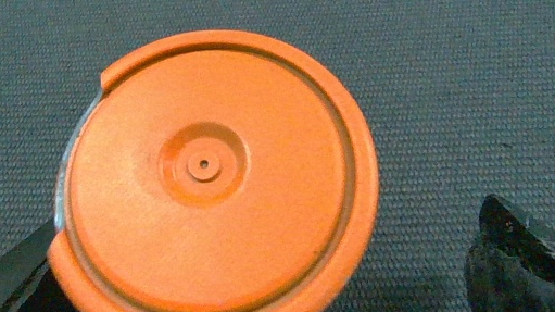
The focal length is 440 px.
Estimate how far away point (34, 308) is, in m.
0.066
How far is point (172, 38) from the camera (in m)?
0.081
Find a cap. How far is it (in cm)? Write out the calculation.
Position in the image: (212, 186)
Edge pixels: (57, 184), (377, 194)
Apparent size = sqrt((377 - 57)^2 + (194 - 184)^2) = 320 px
Actual size ≈ 5.3 cm
Distance from the camera = focal length * actual size / apparent size = 440 * 5.3 / 320 = 7.3 cm
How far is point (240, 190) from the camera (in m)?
0.067
